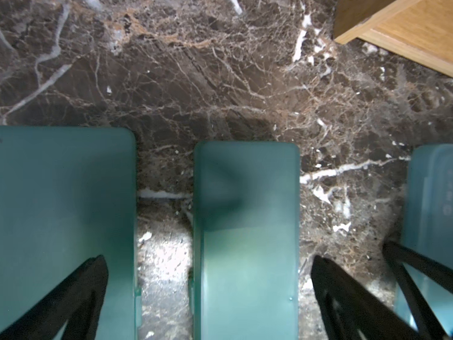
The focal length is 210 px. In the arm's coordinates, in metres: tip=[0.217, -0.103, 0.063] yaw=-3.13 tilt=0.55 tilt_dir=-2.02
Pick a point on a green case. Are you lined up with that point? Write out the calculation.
Green case: pixel (60, 175)
Going straight down, the gripper lands at: (202, 244)
Error right in the image ≈ -0.073 m
Error up in the image ≈ 0.040 m
Image right, in the arm's axes = (cos(yaw), sin(yaw)) = (cos(-3.13), sin(-3.13)) = (-1.000, -0.012)
Image up, in the arm's axes = (-sin(yaw), cos(yaw)) = (0.012, -1.000)
Move = error right · image right + error up · image up = -0.073 · (-1.000, -0.012) + 0.040 · (0.012, -1.000) = (0.073, -0.039) m
Goal = tip + move = (0.217, -0.103) + (0.073, -0.039) = (0.290, -0.142) m
Distance to move = √(0.073² + (-0.039)²) = 0.083 m
Lined up (within 0.02 m)? 0.083 ≥ 0.02, so no
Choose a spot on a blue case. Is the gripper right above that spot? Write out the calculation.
Blue case: pixel (447, 171)
Going straight down, the gripper lands at: (202, 244)
Error right in the image ≈ 0.204 m
Error up in the image ≈ 0.037 m
Image right, in the arm's axes = (cos(yaw), sin(yaw)) = (cos(-3.13), sin(-3.13)) = (-1.000, -0.012)
Image up, in the arm's axes = (-sin(yaw), cos(yaw)) = (0.012, -1.000)
Move = error right · image right + error up · image up = 0.204 · (-1.000, -0.012) + 0.037 · (0.012, -1.000) = (-0.204, -0.039) m
Goal = tip + move = (0.217, -0.103) + (-0.204, -0.039) = (0.013, -0.142) m
Distance to move = √((-0.204)² + (-0.039)²) = 0.208 m
Lined up (within 0.02 m)? 0.208 ≥ 0.02, so no
